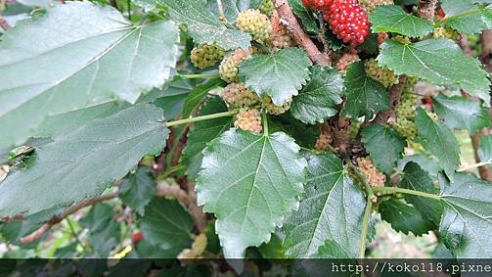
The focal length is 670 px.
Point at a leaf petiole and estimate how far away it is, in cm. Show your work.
Location: (201, 118)
Endpoints: (165, 124), (237, 111)
Size in the image = √((237 - 165)² + (124 - 111)²) = 73 px
Real size ≈ 3.2 cm
Depth = focal length × real size / size in the image = 670 × 3.2 / 73 = 29.4 cm
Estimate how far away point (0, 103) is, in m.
0.216
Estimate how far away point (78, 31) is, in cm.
24.6
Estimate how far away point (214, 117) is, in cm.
31.8
